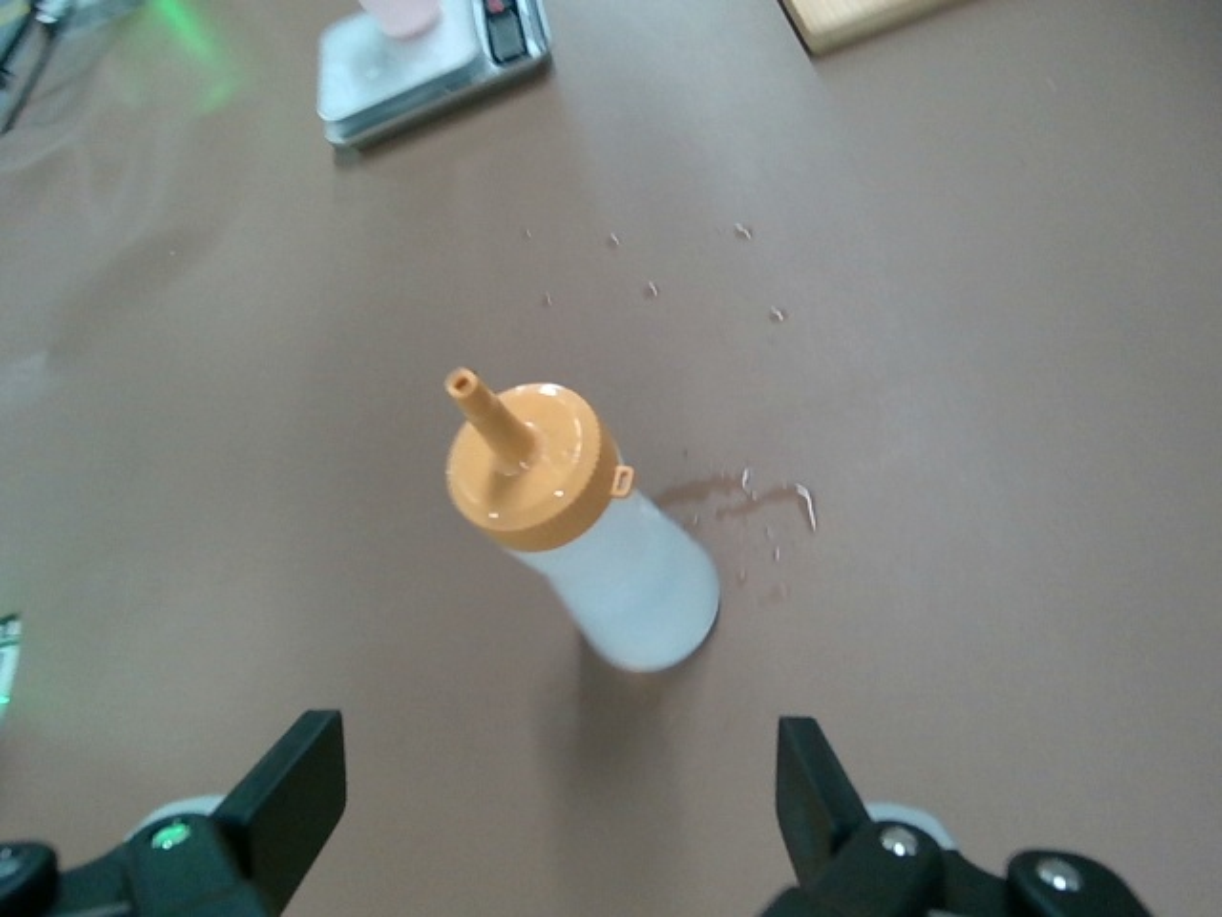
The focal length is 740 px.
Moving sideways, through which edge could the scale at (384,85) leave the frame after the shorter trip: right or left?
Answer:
left
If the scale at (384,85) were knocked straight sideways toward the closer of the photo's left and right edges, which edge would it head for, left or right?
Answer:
left
